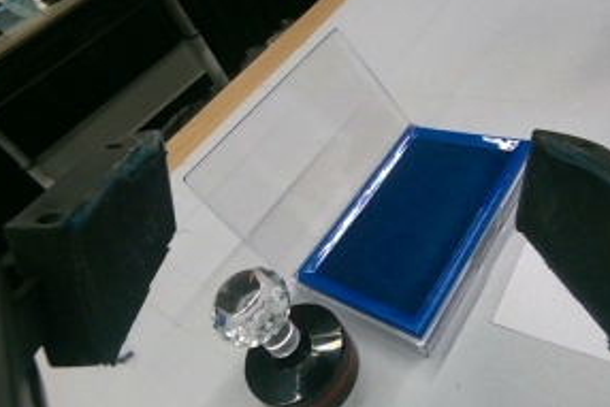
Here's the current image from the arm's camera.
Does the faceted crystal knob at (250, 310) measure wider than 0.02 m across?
yep

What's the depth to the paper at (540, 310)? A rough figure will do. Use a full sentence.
The paper at (540, 310) lies at roughly 0.21 m from the camera.

